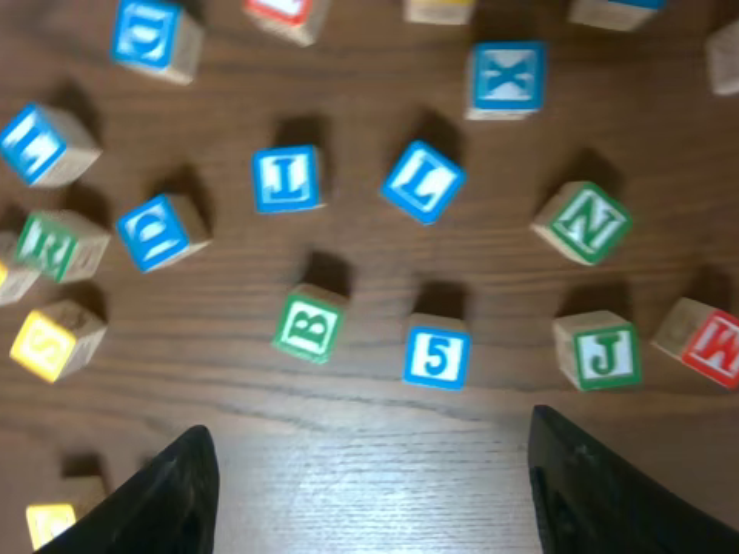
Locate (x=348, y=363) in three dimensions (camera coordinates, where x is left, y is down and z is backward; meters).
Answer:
(0.012, 0.050, -0.287)

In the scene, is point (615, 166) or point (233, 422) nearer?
point (615, 166)

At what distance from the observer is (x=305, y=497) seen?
0.302 m

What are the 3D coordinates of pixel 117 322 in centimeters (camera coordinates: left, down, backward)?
(15.0, 2.7, -29.3)

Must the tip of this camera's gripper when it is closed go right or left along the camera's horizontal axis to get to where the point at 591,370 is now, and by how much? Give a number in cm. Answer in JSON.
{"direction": "right", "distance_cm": 11.1}

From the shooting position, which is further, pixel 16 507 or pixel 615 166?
pixel 16 507

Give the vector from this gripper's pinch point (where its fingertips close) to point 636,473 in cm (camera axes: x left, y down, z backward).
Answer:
(-3.9, -0.8, 2.6)

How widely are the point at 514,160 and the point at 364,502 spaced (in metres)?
0.215

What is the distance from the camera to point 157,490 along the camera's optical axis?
0.070m

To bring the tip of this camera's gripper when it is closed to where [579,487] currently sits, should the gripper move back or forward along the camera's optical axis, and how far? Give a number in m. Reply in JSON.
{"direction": "back", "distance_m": 0.021}

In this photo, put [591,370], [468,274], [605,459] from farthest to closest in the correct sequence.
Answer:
[468,274]
[591,370]
[605,459]

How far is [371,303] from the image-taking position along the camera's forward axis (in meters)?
0.281

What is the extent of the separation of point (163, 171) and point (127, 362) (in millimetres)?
117

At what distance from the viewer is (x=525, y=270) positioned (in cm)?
27.2

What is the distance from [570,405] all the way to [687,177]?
135 mm

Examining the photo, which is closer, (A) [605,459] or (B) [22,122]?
(A) [605,459]

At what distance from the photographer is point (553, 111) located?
0.259m

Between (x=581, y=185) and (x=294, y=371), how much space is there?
18.1 centimetres

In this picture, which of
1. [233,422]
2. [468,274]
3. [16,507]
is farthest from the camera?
[16,507]

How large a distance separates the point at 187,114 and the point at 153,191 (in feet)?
0.156

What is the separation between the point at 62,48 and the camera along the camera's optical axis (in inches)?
10.70

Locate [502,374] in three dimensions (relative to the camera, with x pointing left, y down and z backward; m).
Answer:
(-0.074, 0.055, -0.282)

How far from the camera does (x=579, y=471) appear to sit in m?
0.074

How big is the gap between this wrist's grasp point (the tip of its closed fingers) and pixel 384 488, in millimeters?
222

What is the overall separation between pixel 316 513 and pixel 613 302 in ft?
0.693

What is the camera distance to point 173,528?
0.076 m

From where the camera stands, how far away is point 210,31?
10.43 inches
